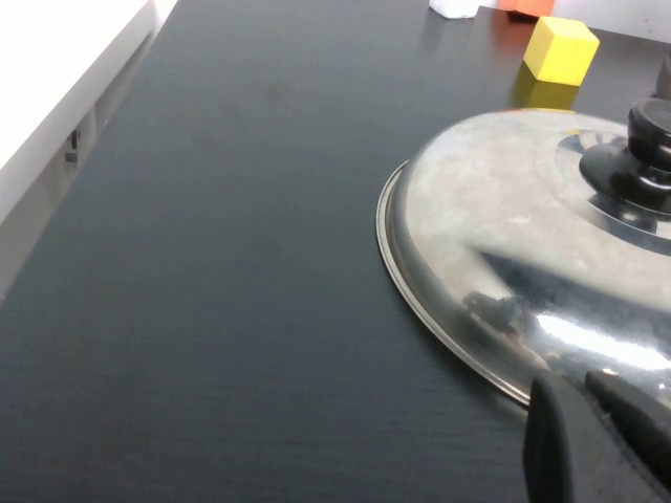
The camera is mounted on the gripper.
The distance from the camera to pixel (x=66, y=347) minus the distance to pixel (x=636, y=430) comes out to 4.9 inches.
The actual distance between pixel (x=233, y=141) and pixel (x=34, y=315) is close to 6.0 inches.
From the viewpoint of this photo, pixel (x=266, y=75) is 16.3 inches away.
Pixel (x=233, y=141) sits 13.4 inches from the camera.
